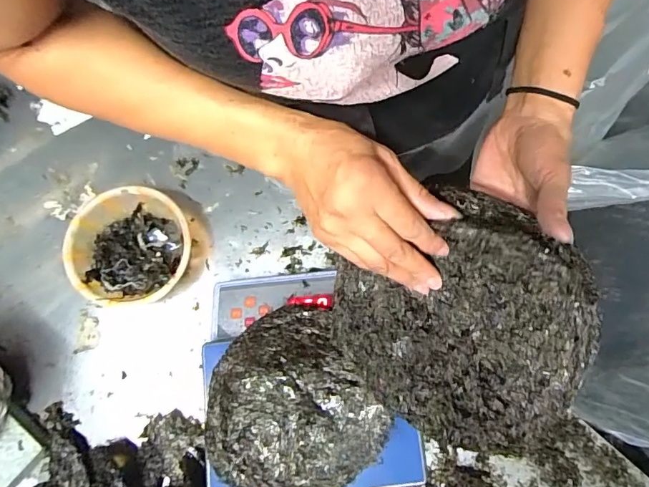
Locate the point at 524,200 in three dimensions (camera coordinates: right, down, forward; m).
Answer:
(0.176, -0.038, 0.376)

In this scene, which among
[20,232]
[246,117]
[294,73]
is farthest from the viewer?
[20,232]

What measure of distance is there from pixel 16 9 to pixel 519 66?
35.4 centimetres

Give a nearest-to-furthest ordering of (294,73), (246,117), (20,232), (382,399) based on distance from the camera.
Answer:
(294,73) → (246,117) → (382,399) → (20,232)

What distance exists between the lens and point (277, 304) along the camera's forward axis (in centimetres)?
66.1

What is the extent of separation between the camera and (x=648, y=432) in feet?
1.840

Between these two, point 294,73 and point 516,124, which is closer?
point 294,73

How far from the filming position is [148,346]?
2.429 ft

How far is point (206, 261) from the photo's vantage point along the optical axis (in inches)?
29.59

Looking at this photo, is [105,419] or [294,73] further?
[105,419]

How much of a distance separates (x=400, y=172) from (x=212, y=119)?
0.144m

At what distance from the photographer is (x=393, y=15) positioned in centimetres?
23.0

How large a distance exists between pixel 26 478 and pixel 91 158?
1.664ft

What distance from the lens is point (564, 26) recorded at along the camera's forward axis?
0.334 m

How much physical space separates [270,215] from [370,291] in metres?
0.412

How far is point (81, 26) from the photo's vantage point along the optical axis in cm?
32.7

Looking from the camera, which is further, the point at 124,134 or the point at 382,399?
the point at 124,134

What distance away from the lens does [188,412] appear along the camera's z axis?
0.708 metres

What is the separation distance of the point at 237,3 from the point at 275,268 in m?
0.548

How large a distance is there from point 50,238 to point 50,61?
1.727 ft

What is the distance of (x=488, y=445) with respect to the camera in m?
0.328

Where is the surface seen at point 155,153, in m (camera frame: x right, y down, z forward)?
(-0.284, -0.152, 0.792)

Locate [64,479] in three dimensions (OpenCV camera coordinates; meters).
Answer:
(-0.378, 0.347, 0.682)
